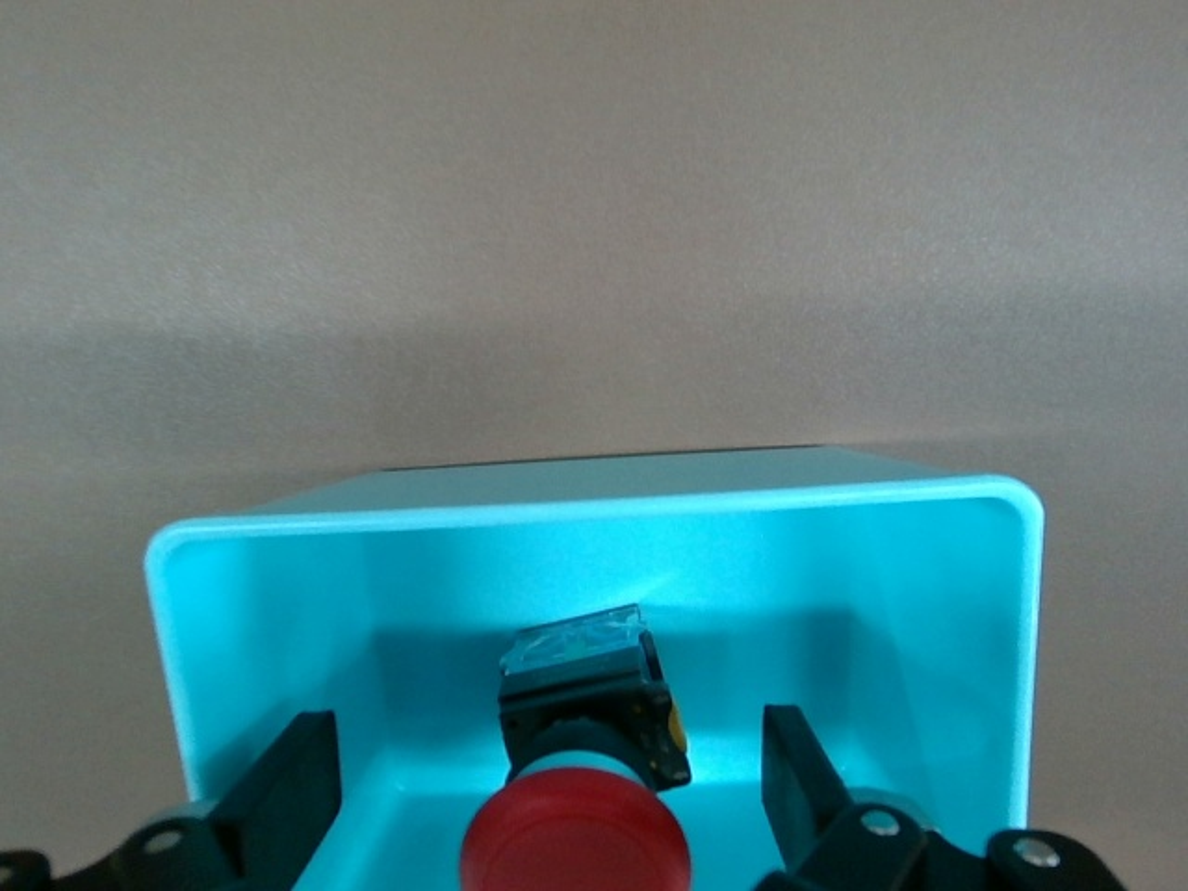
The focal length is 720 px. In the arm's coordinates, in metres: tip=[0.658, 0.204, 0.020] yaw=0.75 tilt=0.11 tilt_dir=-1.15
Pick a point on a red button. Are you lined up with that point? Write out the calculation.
Red button: at (578, 845)
Spot straight below the gripper: (566, 658)
Gap right in the image ≈ 0.010 m
Gap up in the image ≈ 0.009 m (measured in the arm's xy plane; from this camera angle, the point appears below the landing spot)
Image right, in the arm's axes = (cos(yaw), sin(yaw)) = (cos(0.75), sin(0.75)) = (0.732, 0.682)
Image up, in the arm's axes = (-sin(yaw), cos(yaw)) = (-0.682, 0.732)
Move = gap right · image right + gap up · image up = 0.010 · (0.732, 0.682) + 0.009 · (-0.682, 0.732) = (0.001, 0.013) m
Goal = tip + move = (0.658, 0.204) + (0.001, 0.013) = (0.659, 0.217) m
Distance to move = √(0.001² + 0.013²) = 0.013 m
Lined up (within 0.02 m)? 0.013 < 0.02, so yes
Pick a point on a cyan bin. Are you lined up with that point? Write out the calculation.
Cyan bin: at (966, 615)
Spot straight below the gripper: (566, 658)
Gap right in the image ≈ 0.080 m
Gap up in the image ≈ 0.036 m
Image right, in the arm's axes = (cos(yaw), sin(yaw)) = (cos(0.75), sin(0.75)) = (0.732, 0.682)
Image up, in the arm's axes = (-sin(yaw), cos(yaw)) = (-0.682, 0.732)
Move = gap right · image right + gap up · image up = 0.080 · (0.732, 0.682) + 0.036 · (-0.682, 0.732) = (0.034, 0.081) m
Goal = tip + move = (0.658, 0.204) + (0.034, 0.081) = (0.692, 0.285) m
Distance to move = √(0.034² + 0.081²) = 0.088 m
Lined up (within 0.02 m)? 0.088 ≥ 0.02, so no
